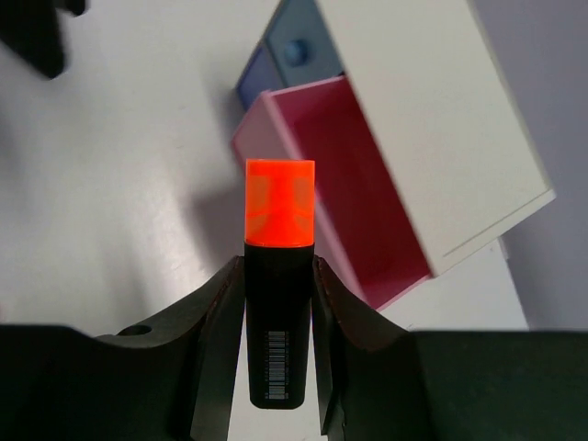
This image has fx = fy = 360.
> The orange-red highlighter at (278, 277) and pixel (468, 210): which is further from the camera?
pixel (468, 210)
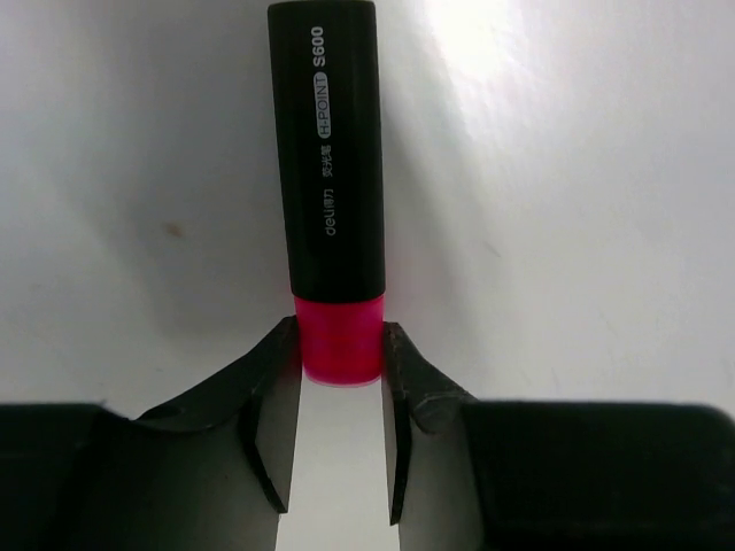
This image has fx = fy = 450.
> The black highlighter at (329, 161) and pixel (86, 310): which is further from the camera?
pixel (86, 310)
